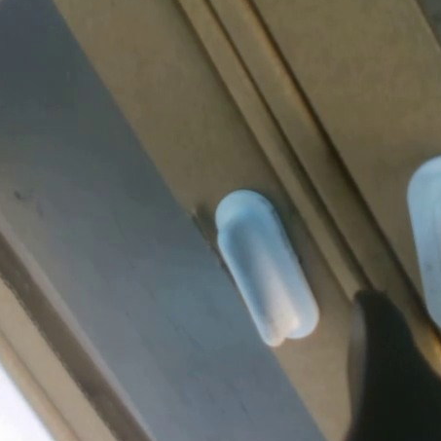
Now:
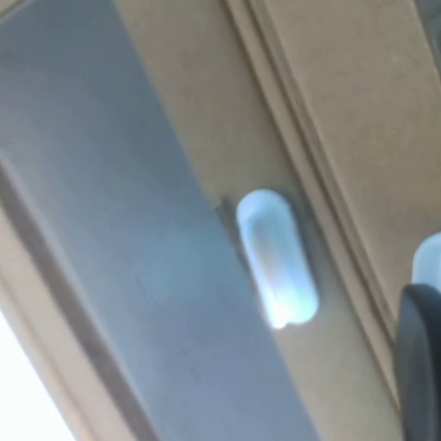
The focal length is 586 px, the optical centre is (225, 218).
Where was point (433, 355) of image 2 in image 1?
on the gripper
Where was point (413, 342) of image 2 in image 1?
on the gripper
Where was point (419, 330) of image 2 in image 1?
on the gripper
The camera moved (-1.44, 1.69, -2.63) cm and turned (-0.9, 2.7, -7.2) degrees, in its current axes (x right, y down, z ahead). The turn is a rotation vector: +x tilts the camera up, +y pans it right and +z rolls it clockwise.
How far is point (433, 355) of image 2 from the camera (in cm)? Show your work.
Same point in image 1: it moves with the camera, so can't triangulate
Depth ~ 8.9 cm
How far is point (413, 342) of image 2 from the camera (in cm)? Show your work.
Same point in image 1: it moves with the camera, so can't triangulate
Depth ~ 10.8 cm
